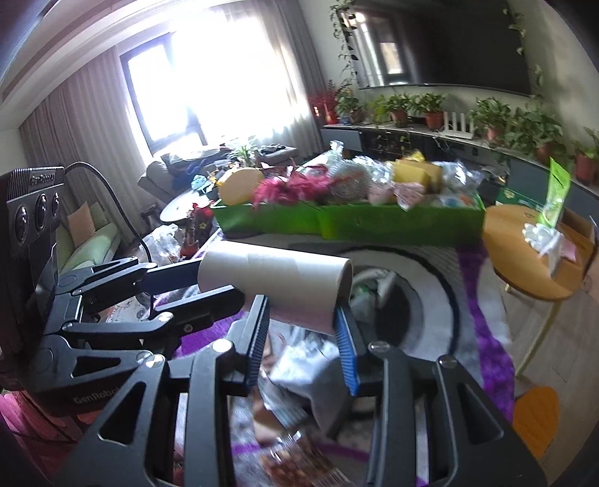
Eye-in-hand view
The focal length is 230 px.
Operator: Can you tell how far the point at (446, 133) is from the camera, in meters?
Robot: It's 1.164 m away.
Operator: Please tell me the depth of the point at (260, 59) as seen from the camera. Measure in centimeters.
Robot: It's about 198.8 cm away.
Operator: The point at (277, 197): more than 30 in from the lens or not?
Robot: no
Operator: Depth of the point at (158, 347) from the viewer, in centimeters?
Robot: Estimated at 7.7 cm.
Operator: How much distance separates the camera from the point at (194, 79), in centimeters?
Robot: Somewhere near 185.4 cm.
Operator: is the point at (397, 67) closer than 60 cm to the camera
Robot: no
